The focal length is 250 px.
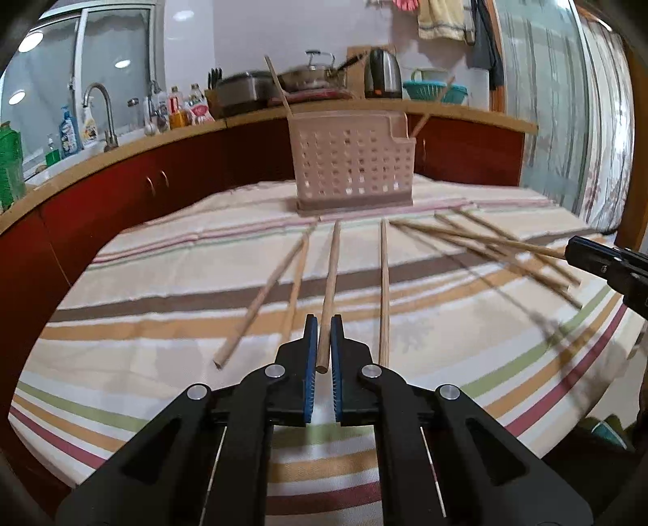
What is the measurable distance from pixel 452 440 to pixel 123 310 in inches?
11.88

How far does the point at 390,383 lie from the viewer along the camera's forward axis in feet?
0.231

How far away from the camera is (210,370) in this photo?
0.505 ft

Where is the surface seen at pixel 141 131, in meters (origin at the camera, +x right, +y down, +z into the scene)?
(-0.965, -0.682, 0.911)

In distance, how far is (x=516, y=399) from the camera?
0.109 metres

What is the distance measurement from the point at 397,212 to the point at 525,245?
7.59 inches

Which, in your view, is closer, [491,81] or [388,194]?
[388,194]

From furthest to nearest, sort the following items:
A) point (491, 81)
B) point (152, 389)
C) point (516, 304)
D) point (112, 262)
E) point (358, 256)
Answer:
point (491, 81), point (112, 262), point (358, 256), point (516, 304), point (152, 389)

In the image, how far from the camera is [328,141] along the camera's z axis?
0.305 m

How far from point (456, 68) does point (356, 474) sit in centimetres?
144.3

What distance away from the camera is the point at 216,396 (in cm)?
6.8

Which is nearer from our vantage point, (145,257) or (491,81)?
(145,257)

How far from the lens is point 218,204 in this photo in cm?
50.0

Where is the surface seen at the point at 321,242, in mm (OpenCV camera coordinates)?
(-4, -22, 293)

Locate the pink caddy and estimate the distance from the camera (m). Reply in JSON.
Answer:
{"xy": [351, 170], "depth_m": 0.332}

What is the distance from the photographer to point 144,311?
20.4 cm

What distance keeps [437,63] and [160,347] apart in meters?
1.440

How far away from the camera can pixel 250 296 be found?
0.220 m
